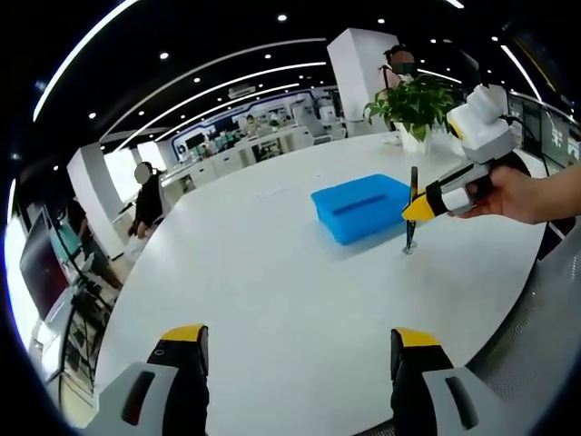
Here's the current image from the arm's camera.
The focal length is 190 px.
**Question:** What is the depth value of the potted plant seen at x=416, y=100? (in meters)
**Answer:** It's roughly 0.443 m from the lens.

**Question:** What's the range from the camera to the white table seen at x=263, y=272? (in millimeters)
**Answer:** Somewhere near 303 mm.

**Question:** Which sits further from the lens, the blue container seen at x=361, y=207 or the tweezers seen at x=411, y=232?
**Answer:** The blue container sits farther back.

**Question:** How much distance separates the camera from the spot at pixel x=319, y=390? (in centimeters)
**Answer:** Looks like 14.4 cm.

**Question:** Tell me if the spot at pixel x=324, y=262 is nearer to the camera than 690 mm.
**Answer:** Yes.

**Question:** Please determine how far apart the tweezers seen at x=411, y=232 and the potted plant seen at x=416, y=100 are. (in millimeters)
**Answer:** I get 556 mm.

